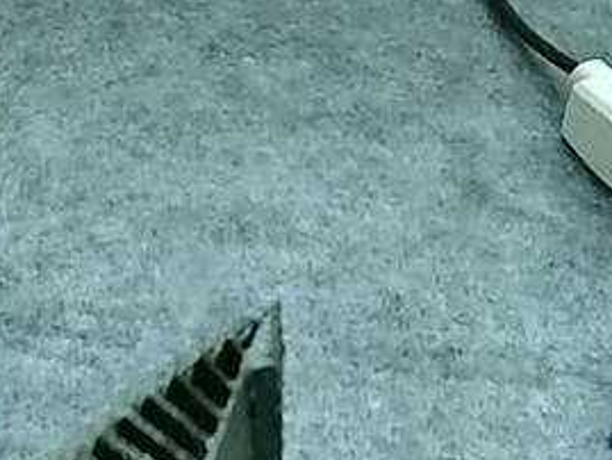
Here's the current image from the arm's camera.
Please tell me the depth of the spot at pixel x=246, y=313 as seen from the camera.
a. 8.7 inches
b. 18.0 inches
a. 8.7 inches
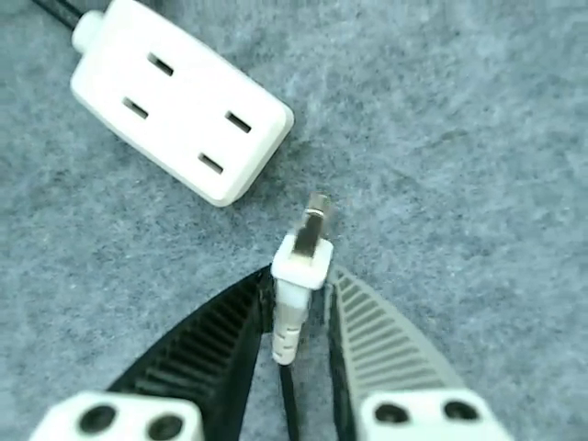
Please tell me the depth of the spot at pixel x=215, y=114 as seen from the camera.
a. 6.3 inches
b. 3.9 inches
b. 3.9 inches
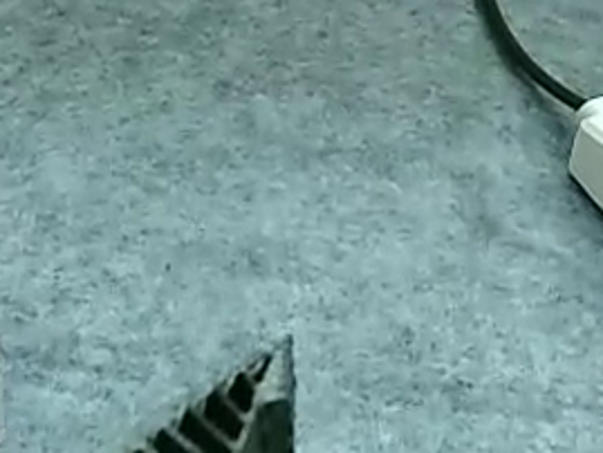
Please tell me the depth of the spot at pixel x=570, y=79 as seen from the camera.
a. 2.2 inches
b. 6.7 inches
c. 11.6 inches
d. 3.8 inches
c. 11.6 inches
